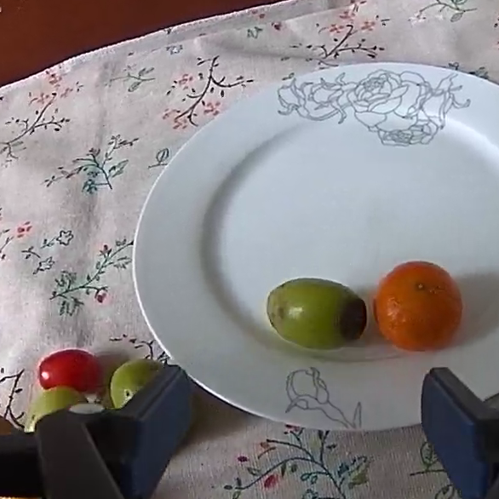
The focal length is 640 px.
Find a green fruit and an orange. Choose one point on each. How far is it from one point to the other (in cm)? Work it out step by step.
Green fruit: at (312, 313), depth ≈ 22.2 cm
Orange: at (417, 306), depth ≈ 21.6 cm
Difference across the image ≈ 3.6 cm
Depth difference = 22.2 − 21.6 = 0.6 cm
Total distance = √(difference across the image² + depth difference²) = √(3.6² + 0.6²) = 3.6 cm
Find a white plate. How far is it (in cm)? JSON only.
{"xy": [351, 171], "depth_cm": 30.0}
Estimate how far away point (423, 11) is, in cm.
37.1
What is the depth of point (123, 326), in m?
0.27
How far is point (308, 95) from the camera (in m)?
0.33
